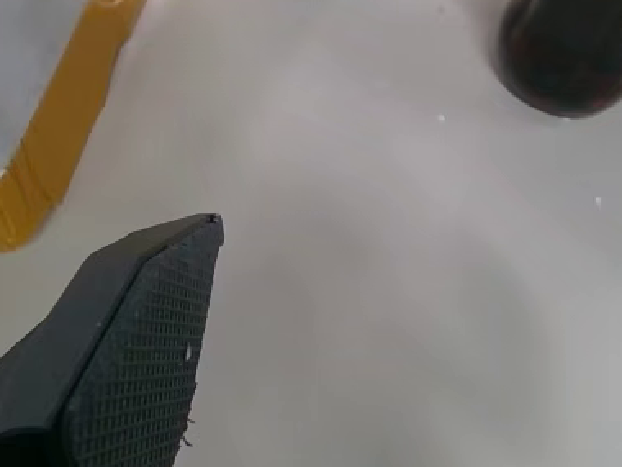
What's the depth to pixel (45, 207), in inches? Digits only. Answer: 8.3
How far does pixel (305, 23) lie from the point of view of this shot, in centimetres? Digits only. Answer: 24.4
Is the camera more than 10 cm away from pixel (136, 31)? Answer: yes
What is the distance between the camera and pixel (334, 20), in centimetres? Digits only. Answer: 24.5
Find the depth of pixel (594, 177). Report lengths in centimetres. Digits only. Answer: 21.5
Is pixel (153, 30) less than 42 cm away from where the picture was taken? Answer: yes
